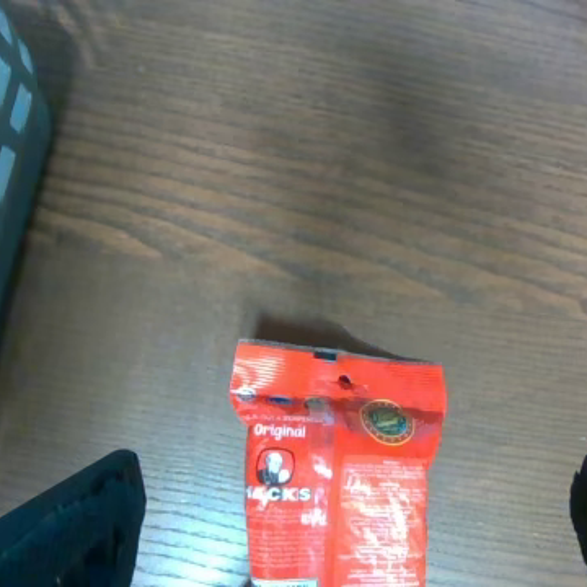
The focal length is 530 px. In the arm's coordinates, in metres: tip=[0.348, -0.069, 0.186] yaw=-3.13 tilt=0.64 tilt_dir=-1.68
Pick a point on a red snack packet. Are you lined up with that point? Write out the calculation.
Red snack packet: at (341, 413)
Where the gripper would land, going straight down: (319, 424)
Error right in the picture ≈ 0.011 m
Error up in the picture ≈ 0.005 m
Picture right, in the arm's axes = (cos(yaw), sin(yaw)) = (cos(-3.13), sin(-3.13)) = (-1.000, -0.012)
Picture up, in the arm's axes = (-sin(yaw), cos(yaw)) = (0.012, -1.000)
Move = error right · picture right + error up · picture up = 0.011 · (-1.000, -0.012) + 0.005 · (0.012, -1.000) = (-0.011, -0.005) m
Target = tip + move = (0.348, -0.069) + (-0.011, -0.005) = (0.337, -0.074) m
Length of the move = √((-0.011)² + (-0.005)²) = 0.012 m
Lined up (within 0.02 m)? 0.012 < 0.02, so yes
